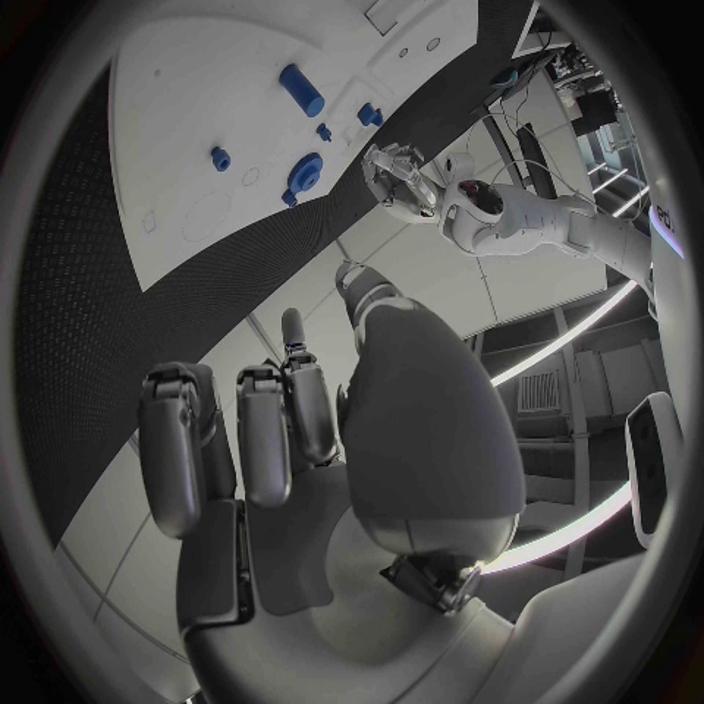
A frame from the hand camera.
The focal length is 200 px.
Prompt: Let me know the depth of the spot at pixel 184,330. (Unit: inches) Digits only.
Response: 14.1

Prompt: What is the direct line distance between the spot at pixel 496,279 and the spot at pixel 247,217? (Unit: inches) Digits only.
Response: 64.6

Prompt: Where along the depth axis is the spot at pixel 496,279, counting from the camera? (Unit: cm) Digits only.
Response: 122.1

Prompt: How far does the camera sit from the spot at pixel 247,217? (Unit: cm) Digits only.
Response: 24.7

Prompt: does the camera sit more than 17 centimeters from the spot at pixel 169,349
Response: yes

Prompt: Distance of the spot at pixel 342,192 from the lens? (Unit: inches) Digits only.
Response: 19.1

